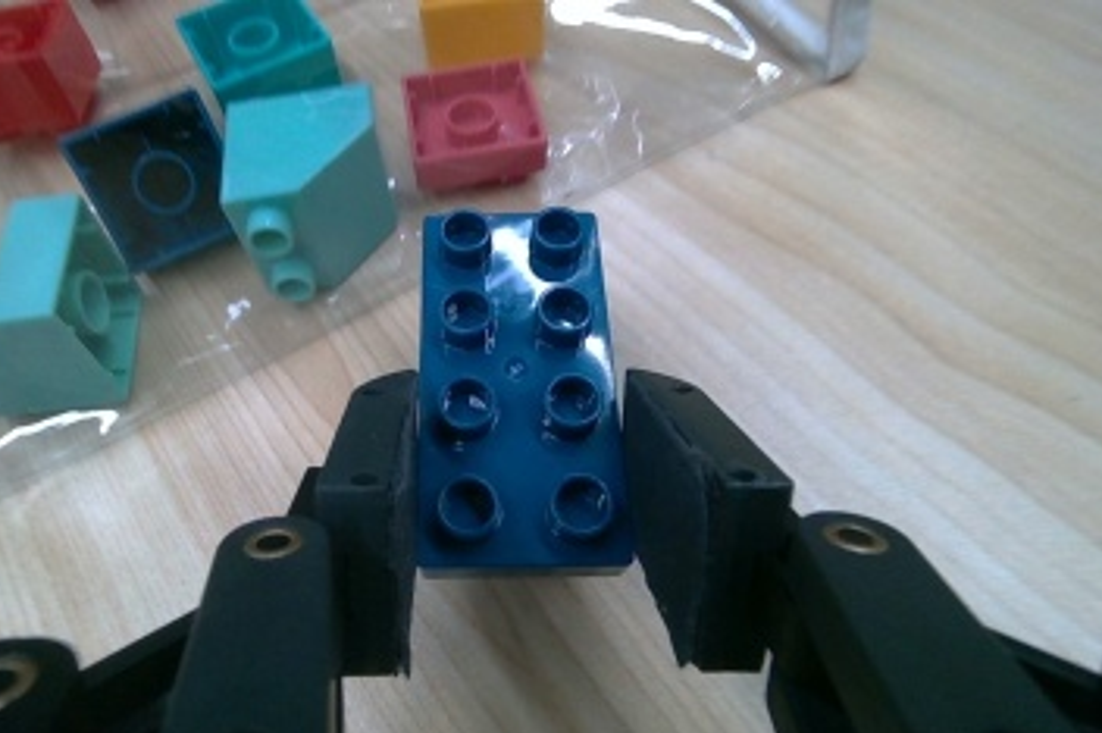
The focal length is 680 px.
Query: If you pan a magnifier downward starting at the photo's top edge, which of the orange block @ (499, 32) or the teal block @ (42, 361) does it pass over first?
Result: the orange block
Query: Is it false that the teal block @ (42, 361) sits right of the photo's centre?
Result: yes
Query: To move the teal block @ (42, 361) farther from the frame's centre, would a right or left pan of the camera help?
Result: right
